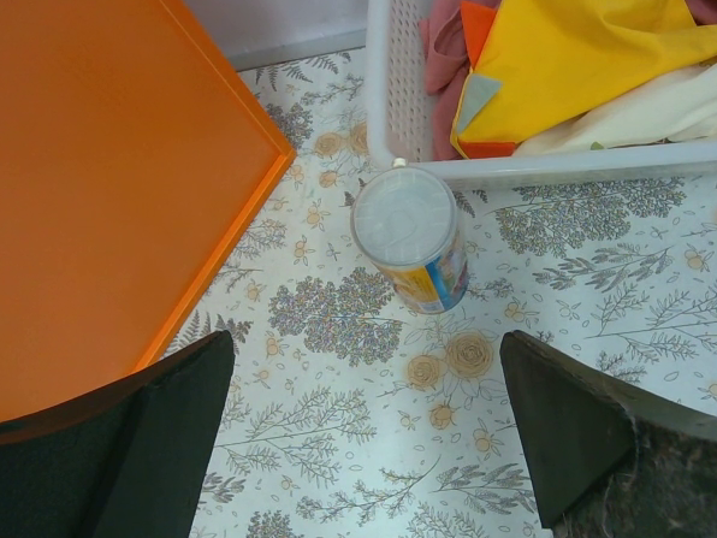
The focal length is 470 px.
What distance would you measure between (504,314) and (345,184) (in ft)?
0.646

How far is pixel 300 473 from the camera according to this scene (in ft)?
1.298

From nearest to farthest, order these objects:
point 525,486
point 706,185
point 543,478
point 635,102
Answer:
point 543,478, point 635,102, point 525,486, point 706,185

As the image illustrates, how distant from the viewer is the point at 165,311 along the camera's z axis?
0.454 metres

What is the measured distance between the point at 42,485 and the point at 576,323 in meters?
0.378

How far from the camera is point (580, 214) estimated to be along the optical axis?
0.396 metres

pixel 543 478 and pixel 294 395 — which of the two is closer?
pixel 543 478

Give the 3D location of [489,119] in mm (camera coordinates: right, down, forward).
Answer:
(94, -107, 338)

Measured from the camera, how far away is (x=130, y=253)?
0.385m

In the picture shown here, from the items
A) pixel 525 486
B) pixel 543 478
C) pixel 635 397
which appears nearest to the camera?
pixel 635 397

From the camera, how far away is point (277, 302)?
0.449 metres

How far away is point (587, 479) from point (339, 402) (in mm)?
329

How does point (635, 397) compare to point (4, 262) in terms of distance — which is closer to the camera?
point (635, 397)

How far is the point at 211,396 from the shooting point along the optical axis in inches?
5.02

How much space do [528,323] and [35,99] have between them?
0.371 m

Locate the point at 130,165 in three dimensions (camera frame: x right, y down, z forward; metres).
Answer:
(-0.166, -0.075, 0.346)

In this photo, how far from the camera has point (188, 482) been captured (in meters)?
0.111

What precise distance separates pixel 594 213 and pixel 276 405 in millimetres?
323

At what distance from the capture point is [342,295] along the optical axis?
0.433 meters

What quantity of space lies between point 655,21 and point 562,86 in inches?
2.98

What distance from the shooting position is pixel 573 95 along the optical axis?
320 mm

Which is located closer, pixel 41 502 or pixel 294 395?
pixel 41 502

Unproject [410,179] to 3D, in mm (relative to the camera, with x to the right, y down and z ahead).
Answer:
(32, -54, 289)
